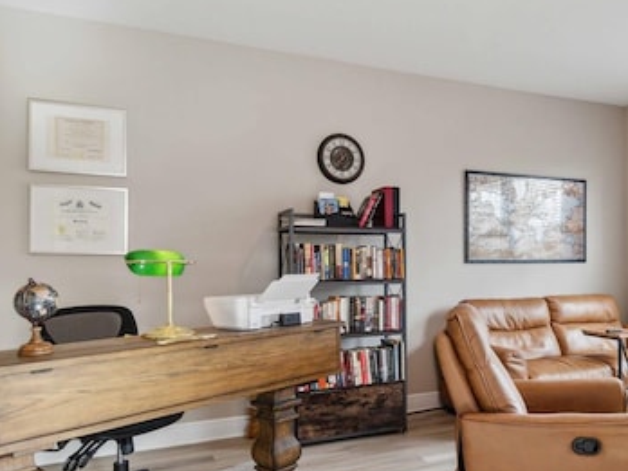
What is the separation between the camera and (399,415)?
3.79 m

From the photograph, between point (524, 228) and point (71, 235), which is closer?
point (71, 235)

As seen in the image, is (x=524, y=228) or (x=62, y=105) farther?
(x=524, y=228)

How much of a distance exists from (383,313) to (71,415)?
8.06 ft

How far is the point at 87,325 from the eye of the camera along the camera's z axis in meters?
2.97

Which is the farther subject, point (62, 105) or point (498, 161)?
point (498, 161)

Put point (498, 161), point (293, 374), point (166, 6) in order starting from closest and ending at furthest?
point (293, 374), point (166, 6), point (498, 161)

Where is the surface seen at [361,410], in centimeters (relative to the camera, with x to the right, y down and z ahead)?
(34, 123, 372)

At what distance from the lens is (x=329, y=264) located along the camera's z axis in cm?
384

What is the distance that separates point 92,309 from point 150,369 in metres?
1.17

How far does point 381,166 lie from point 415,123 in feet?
1.62

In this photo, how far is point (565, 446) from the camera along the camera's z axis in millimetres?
1884

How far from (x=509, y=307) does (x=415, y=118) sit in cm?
176

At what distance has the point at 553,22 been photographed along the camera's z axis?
11.2 ft

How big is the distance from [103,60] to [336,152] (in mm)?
1616

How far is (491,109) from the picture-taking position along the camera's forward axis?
471 centimetres

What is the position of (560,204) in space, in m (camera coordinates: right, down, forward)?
(2.34, -0.29, 4.88)

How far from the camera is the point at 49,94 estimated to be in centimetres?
367

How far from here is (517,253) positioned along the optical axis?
4.69 m

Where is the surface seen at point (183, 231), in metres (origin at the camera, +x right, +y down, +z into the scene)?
(-0.85, -0.01, 3.85)

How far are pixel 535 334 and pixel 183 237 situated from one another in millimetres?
2861

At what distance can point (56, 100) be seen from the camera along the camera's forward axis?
12.1 feet

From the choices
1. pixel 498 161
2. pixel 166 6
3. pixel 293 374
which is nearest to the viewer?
pixel 293 374
